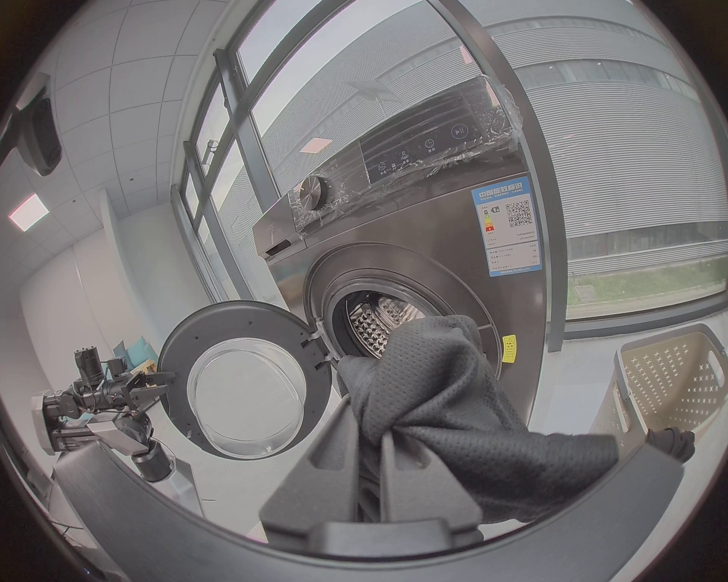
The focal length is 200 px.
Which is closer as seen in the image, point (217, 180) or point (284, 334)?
point (284, 334)

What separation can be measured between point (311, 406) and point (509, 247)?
22.62 inches

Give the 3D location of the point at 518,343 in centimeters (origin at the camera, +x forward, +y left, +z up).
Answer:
(23.7, -22.4, -7.7)

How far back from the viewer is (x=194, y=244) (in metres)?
2.77

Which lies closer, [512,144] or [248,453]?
[512,144]

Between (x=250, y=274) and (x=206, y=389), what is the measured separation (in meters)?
2.10

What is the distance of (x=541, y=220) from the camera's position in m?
0.17

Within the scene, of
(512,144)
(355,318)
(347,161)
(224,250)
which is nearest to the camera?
(512,144)

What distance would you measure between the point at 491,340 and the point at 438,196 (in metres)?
0.22

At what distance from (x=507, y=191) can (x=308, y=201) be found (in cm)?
29.0

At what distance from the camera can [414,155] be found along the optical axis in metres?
0.20

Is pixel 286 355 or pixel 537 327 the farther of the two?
pixel 286 355

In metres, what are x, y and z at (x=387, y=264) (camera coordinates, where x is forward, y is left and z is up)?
(0.313, -0.037, 0.042)

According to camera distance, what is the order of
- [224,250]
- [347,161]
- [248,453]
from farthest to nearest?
1. [224,250]
2. [248,453]
3. [347,161]

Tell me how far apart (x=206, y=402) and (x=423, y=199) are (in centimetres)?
59.3

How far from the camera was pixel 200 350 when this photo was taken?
0.35m

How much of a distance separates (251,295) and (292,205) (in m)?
2.46

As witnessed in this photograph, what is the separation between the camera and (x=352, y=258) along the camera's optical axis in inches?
13.54

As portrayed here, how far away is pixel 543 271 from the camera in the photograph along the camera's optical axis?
0.18 m

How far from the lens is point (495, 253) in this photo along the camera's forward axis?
0.689ft

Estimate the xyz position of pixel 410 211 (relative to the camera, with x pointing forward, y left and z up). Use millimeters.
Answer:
(243, -60, 104)

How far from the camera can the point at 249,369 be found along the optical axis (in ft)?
1.32

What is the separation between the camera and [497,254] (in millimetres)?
209
